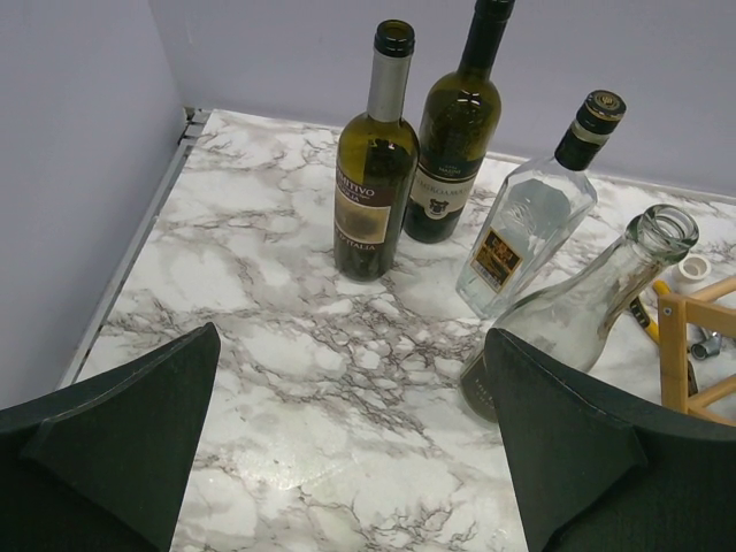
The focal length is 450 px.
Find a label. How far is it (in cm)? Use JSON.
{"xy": [497, 261], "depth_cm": 45.0}
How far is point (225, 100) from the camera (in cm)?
67.3
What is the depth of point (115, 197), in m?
0.54
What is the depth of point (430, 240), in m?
0.57
